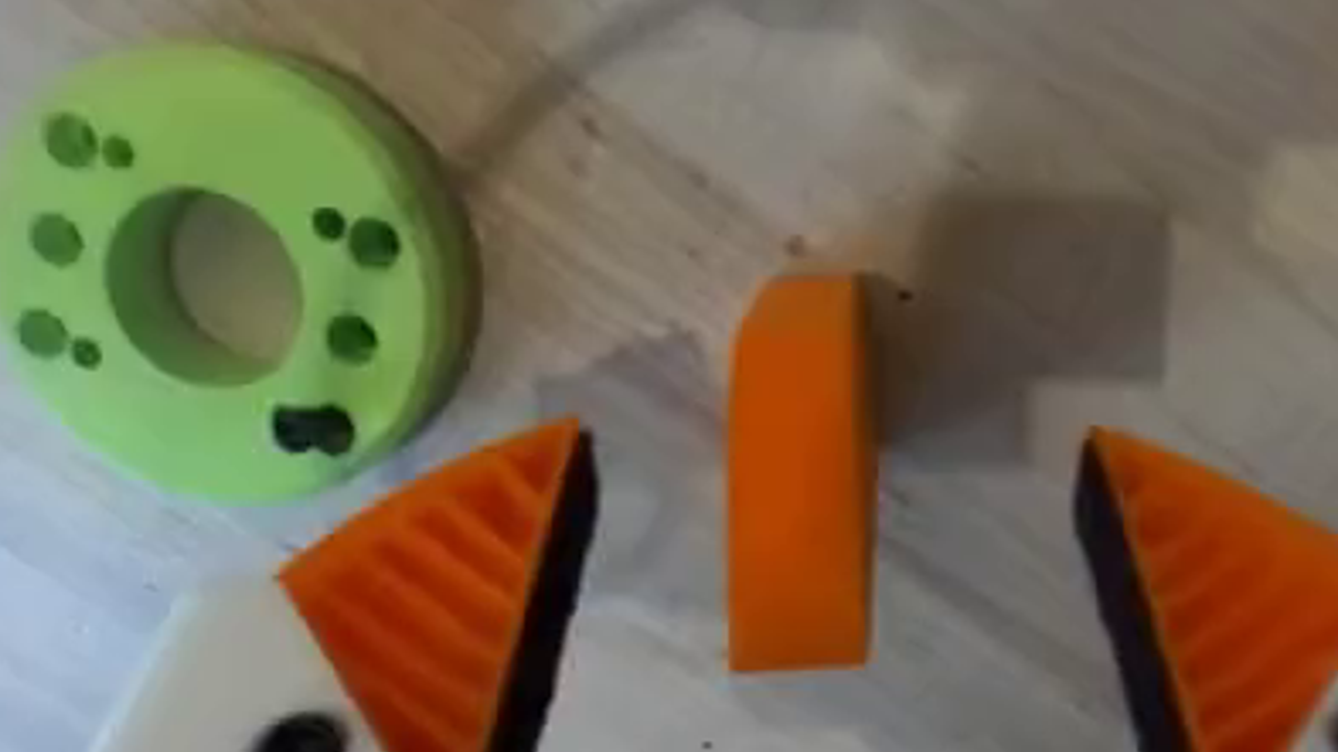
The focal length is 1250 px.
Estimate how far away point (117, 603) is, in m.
0.28
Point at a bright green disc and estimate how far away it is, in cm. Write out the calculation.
Pixel: (171, 124)
Edge pixels: (231, 49), (231, 498)
Span in pixels = 498 - 49 = 449 px
Real span ≈ 8.5 cm
Depth = focal length × real span / span in pixels = 1250 × 8.5 / 449 = 23.7 cm
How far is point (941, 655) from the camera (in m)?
0.27
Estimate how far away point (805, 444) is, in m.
0.18
